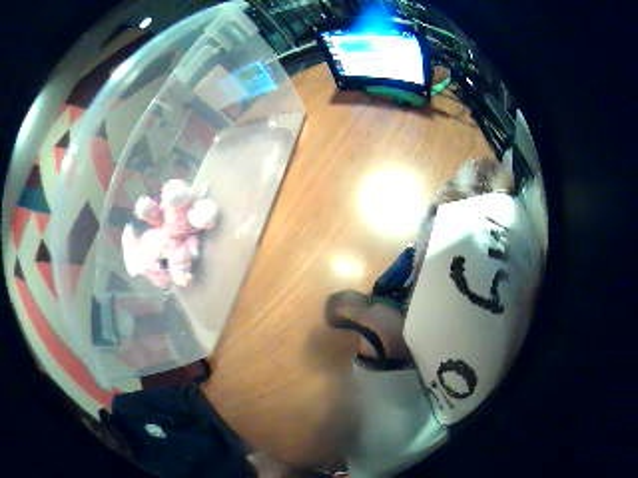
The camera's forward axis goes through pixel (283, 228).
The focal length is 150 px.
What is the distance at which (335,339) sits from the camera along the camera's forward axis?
0.374ft

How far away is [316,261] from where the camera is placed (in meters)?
0.14
